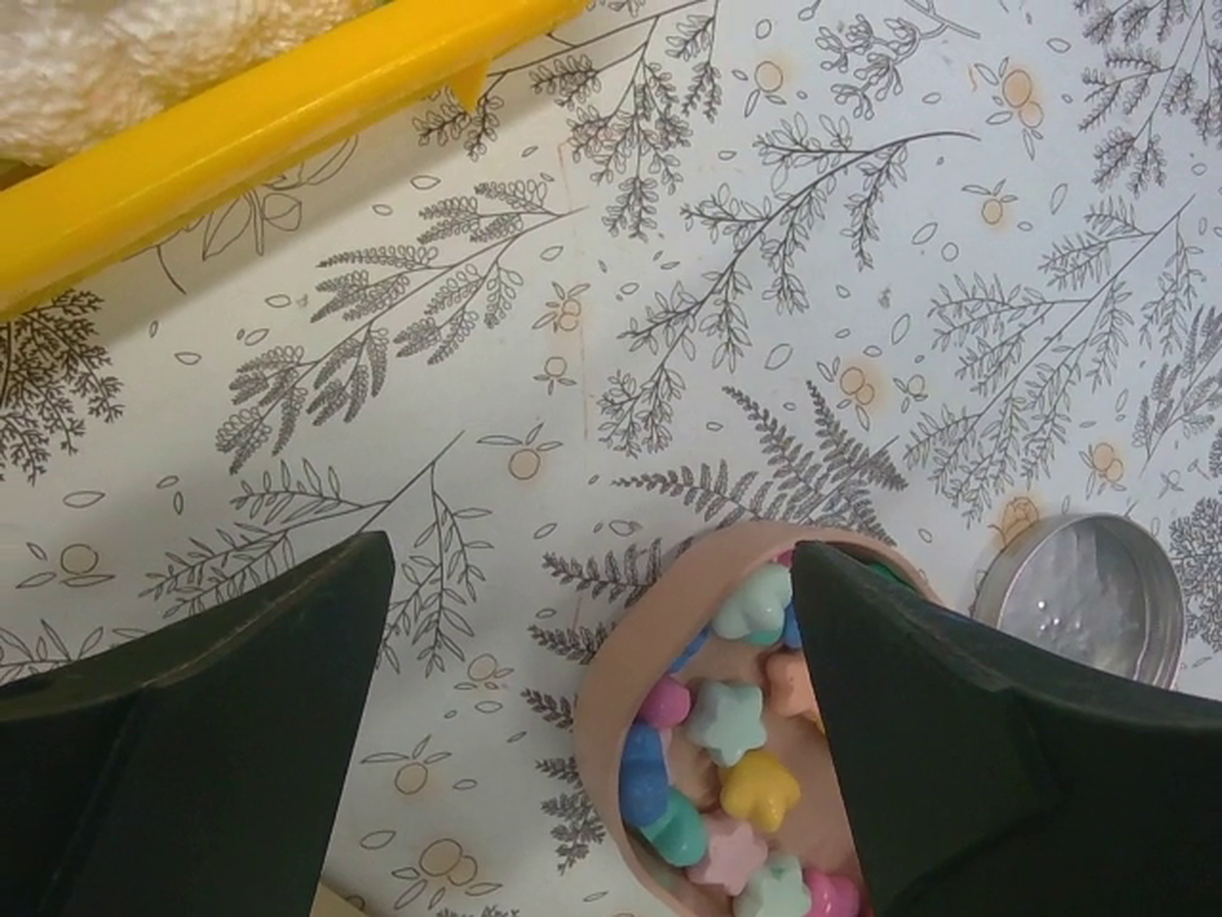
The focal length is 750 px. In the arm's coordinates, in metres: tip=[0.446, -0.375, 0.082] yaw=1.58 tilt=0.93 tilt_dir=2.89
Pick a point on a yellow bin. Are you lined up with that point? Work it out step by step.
Yellow bin: pixel (107, 201)
Where the gripper would land, going straight down: (524, 533)
Offset right in the picture ~ -0.082 m
Offset up in the picture ~ 0.059 m
Picture right, in the arm's axes = (cos(yaw), sin(yaw)) = (cos(1.58), sin(1.58)) = (-0.009, 1.000)
Picture up, in the arm's axes = (-sin(yaw), cos(yaw)) = (-1.000, -0.009)
Move = offset right * picture right + offset up * picture up = -0.082 * (-0.009, 1.000) + 0.059 * (-1.000, -0.009) = (-0.058, -0.083) m
New position = tip + move = (0.446, -0.375) + (-0.058, -0.083) = (0.388, -0.458) m
Length of the move = sqrt((-0.058)**2 + (-0.083)**2) = 0.101 m
Lined up (within 0.02 m)? 0.101 >= 0.02, so no
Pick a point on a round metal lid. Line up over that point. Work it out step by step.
Round metal lid: pixel (1083, 587)
Where the gripper would land, going straight down: (524, 533)
Offset right in the picture ~ 0.201 m
Offset up in the picture ~ -0.023 m
Picture right, in the arm's axes = (cos(yaw), sin(yaw)) = (cos(1.58), sin(1.58)) = (-0.009, 1.000)
Picture up, in the arm's axes = (-sin(yaw), cos(yaw)) = (-1.000, -0.009)
Move = offset right * picture right + offset up * picture up = 0.201 * (-0.009, 1.000) + (-0.023) * (-1.000, -0.009) = (0.021, 0.201) m
New position = tip + move = (0.446, -0.375) + (0.021, 0.201) = (0.467, -0.174) m
Length of the move = sqrt(0.021**2 + 0.201**2) = 0.202 m
Lined up before moving (within 0.02 m)? 0.202 >= 0.02, so no
